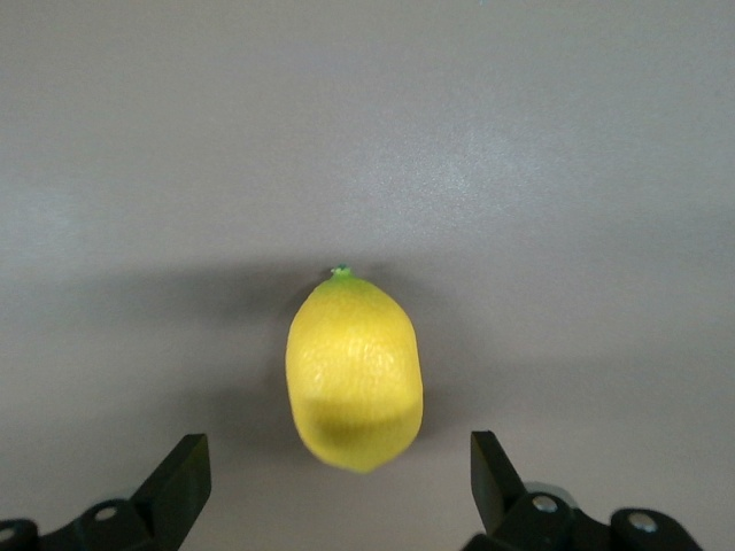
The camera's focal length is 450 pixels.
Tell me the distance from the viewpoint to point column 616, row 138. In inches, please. ~8.3 inches
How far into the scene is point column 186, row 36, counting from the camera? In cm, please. ~20.9 centimetres
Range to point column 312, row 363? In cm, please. ~17.4 centimetres
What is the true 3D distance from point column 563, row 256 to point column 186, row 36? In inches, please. ~8.3 inches
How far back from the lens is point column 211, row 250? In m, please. ~0.221 metres
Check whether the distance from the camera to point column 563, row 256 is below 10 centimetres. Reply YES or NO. NO
